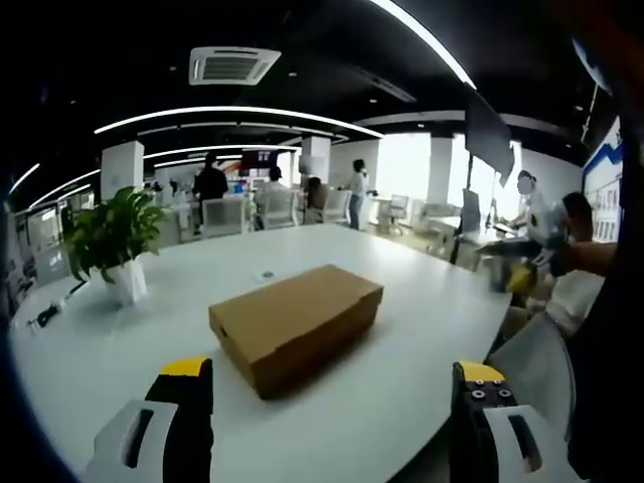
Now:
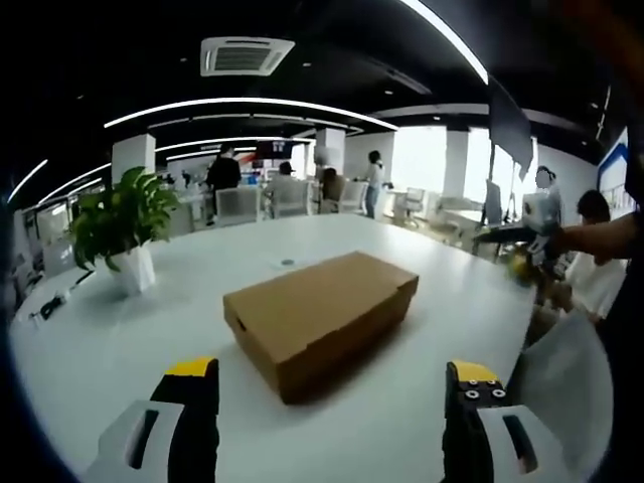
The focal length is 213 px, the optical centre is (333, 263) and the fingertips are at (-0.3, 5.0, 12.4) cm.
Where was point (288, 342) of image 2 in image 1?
[261, 345]
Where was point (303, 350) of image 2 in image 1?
[272, 353]
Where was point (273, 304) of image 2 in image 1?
[250, 314]
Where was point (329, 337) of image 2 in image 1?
[295, 342]
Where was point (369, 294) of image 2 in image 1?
[333, 304]
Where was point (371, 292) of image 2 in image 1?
[335, 302]
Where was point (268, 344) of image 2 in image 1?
[244, 347]
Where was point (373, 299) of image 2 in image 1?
[336, 309]
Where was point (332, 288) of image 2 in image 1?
[302, 299]
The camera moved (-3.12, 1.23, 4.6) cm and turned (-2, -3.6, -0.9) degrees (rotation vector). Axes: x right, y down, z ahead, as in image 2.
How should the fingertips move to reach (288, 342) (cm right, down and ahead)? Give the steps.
In image 1: (261, 345)
Lens distortion: too large to triangulate
Estimated depth ≈ 21.4 cm
Right of the camera ≈ -4.8 cm
Down from the camera ≈ 8.4 cm
From the fingertips = (right, down, depth) - fingertips = (-4.8, 8.4, 21.4) - (-0.3, 5.0, 12.4) = (-4.5, 3.4, 9.0) cm
Between the fingers? no
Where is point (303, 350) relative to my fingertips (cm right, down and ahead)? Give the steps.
In image 1: (272, 353)
Lens distortion: too large to triangulate
Estimated depth ≈ 20.6 cm
Right of the camera ≈ -3.1 cm
Down from the camera ≈ 9.0 cm
From the fingertips = (right, down, depth) - fingertips = (-3.1, 9.0, 20.6) - (-0.3, 5.0, 12.4) = (-2.8, 4.0, 8.2) cm
Between the fingers? no
